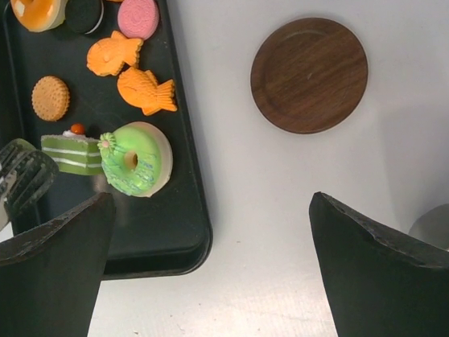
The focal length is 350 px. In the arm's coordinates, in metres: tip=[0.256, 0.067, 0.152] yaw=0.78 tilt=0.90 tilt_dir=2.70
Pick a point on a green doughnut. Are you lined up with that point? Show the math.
Green doughnut: pixel (133, 160)
Going straight down, the gripper lands at: (284, 169)
Offset right in the image: about -0.132 m
Offset up in the image: about 0.004 m
Image right, in the arm's axes = (cos(yaw), sin(yaw)) = (cos(0.78), sin(0.78)) = (0.711, 0.703)
Image up, in the arm's axes = (-sin(yaw), cos(yaw)) = (-0.703, 0.711)
Move = offset right * image right + offset up * image up = -0.132 * (0.711, 0.703) + 0.004 * (-0.703, 0.711) = (-0.097, -0.090) m
Goal = tip + move = (0.256, 0.067) + (-0.097, -0.090) = (0.159, -0.023) m
Distance to move = sqrt((-0.097)^2 + (-0.090)^2) = 0.132 m
Lined up (within 0.02 m)? 0.132 >= 0.02, so no
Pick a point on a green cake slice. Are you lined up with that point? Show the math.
Green cake slice: pixel (72, 154)
Going straight down, the gripper lands at: (284, 169)
Offset right in the image: about -0.198 m
Offset up in the image: about 0.010 m
Image right, in the arm's axes = (cos(yaw), sin(yaw)) = (cos(0.78), sin(0.78)) = (0.711, 0.703)
Image up, in the arm's axes = (-sin(yaw), cos(yaw)) = (-0.703, 0.711)
Move = offset right * image right + offset up * image up = -0.198 * (0.711, 0.703) + 0.010 * (-0.703, 0.711) = (-0.148, -0.132) m
Goal = tip + move = (0.256, 0.067) + (-0.148, -0.132) = (0.108, -0.065) m
Distance to move = sqrt((-0.148)^2 + (-0.132)^2) = 0.198 m
Lined up (within 0.02 m)? 0.198 >= 0.02, so no
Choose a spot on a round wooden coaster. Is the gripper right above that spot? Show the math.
Round wooden coaster: pixel (309, 75)
Going straight down, the gripper lands at: (284, 169)
Offset right in the image: about 0.019 m
Offset up in the image: about 0.074 m
Image right, in the arm's axes = (cos(yaw), sin(yaw)) = (cos(0.78), sin(0.78)) = (0.711, 0.703)
Image up, in the arm's axes = (-sin(yaw), cos(yaw)) = (-0.703, 0.711)
Move = offset right * image right + offset up * image up = 0.019 * (0.711, 0.703) + 0.074 * (-0.703, 0.711) = (-0.039, 0.066) m
Goal = tip + move = (0.256, 0.067) + (-0.039, 0.066) = (0.217, 0.133) m
Distance to move = sqrt((-0.039)^2 + 0.066^2) = 0.077 m
Lined up (within 0.02 m)? 0.077 >= 0.02, so no
